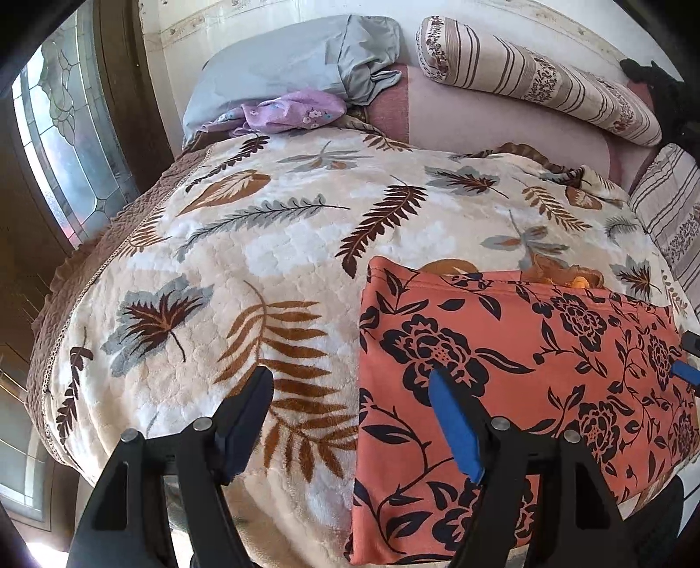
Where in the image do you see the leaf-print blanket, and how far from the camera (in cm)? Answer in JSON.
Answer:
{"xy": [245, 262], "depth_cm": 28.1}

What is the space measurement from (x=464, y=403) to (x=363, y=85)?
664 millimetres

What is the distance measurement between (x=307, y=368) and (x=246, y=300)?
8.9 cm

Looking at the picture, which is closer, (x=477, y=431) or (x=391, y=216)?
(x=477, y=431)

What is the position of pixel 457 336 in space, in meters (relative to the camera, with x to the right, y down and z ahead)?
(0.084, 0.028, 0.194)

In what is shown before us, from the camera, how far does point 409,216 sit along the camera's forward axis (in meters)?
0.336

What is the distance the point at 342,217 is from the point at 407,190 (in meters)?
0.122

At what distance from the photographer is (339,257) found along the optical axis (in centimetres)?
28.6

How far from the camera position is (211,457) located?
0.061 metres

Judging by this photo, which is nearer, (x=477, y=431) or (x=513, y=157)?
(x=477, y=431)

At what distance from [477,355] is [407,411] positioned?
0.233ft

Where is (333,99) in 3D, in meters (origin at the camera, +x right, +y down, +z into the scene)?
(-0.035, -0.442, 0.471)

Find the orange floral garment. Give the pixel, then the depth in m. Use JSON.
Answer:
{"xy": [503, 376], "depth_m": 0.168}

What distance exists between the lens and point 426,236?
31.2 cm

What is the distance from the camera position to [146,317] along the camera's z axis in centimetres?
23.0

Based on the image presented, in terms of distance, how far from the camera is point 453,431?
81 millimetres

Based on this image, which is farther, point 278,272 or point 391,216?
point 391,216

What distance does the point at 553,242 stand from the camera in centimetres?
31.0

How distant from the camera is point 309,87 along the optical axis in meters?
0.472
